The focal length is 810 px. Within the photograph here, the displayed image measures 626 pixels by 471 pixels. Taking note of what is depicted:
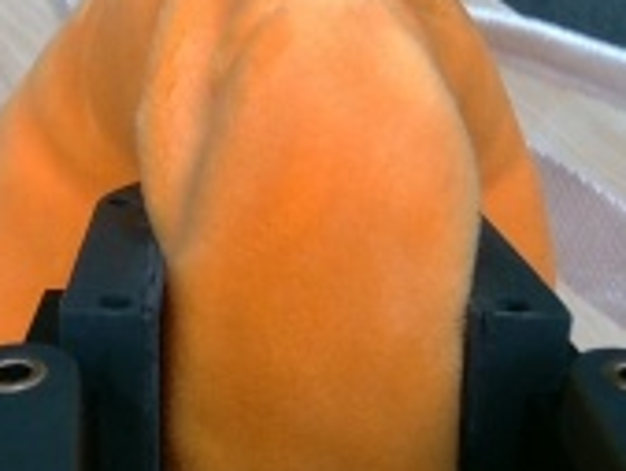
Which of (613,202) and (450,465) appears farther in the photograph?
(613,202)

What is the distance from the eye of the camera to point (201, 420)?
0.078 meters

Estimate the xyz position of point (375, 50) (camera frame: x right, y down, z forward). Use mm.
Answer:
(6, -17, 76)

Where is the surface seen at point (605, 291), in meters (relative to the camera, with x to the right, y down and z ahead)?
(0.063, 0.012, 0.185)

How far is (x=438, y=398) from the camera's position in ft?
0.255

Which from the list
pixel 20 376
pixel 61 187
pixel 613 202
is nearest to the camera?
pixel 20 376

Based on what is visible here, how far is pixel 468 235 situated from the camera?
8.0 centimetres

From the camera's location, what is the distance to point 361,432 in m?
0.076

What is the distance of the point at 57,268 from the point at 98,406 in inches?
2.16

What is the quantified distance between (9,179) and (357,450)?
0.272 feet

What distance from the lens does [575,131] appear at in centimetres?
41.7

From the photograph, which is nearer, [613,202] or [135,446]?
[135,446]

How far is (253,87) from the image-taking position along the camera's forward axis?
7.5 centimetres

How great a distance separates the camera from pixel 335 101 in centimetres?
7.4

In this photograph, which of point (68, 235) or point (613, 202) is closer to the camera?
point (68, 235)

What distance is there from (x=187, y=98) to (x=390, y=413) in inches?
1.47

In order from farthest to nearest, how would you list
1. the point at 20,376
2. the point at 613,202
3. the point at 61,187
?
the point at 613,202 > the point at 61,187 > the point at 20,376

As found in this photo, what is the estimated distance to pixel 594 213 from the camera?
18.3 cm

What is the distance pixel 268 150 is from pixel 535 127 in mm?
361

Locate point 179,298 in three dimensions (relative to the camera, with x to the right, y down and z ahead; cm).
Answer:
(-1.3, 0.6, 7.9)

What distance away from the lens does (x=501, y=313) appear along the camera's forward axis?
0.079 metres

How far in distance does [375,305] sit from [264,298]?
10mm
